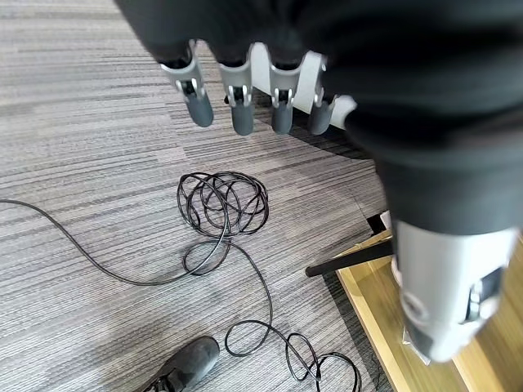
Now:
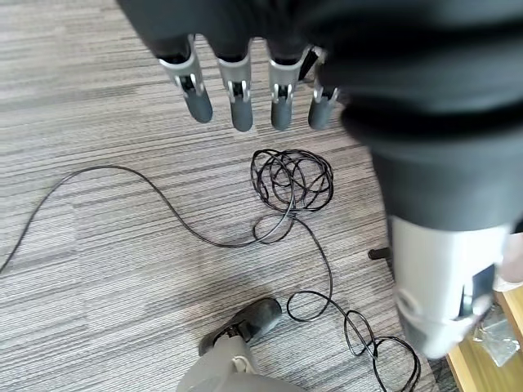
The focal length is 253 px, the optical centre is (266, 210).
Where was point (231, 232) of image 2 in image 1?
[157, 267]
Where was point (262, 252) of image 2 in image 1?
[195, 285]
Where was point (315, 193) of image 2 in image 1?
[250, 216]
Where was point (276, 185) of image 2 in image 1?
[208, 210]
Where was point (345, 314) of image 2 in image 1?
[285, 338]
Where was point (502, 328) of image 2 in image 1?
hidden
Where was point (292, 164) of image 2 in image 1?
[225, 187]
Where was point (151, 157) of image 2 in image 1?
[52, 186]
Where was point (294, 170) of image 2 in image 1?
[227, 192]
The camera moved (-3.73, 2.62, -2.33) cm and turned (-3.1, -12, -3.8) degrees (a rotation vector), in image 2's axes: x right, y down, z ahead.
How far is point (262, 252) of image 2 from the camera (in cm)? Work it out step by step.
In image 1: (195, 285)
Lens distortion: small
With the camera's turn undone = (195, 285) rotated by (3.1, 12, 3.8) degrees = (246, 265)
Parallax in x = 246 - 262 = -16 px
Pixels from centre = 246 - 266 = -20 px
Depth = (focal length × move right - pixels from centre × move ahead) / parallax = (253 × (-3.73) - (-20) × (-2.33)) / (-16) = (-943.69 - 46.6) / (-16) = -990.29 / (-16) = 61.9 cm
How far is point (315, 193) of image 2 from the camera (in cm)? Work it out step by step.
In image 1: (250, 216)
Lens distortion: small
With the camera's turn undone = (250, 216) rotated by (3.1, 12, 3.8) degrees = (303, 203)
Parallax in x = 303 - 315 = -12 px
Pixels from centre = 303 - 266 = 37 px
Depth = (focal length × move right - pixels from centre × move ahead) / parallax = (253 × (-3.73) - 37 × (-2.33)) / (-12) = (-943.69 - (-86.21)) / (-12) = -857.48 / (-12) = 71.5 cm
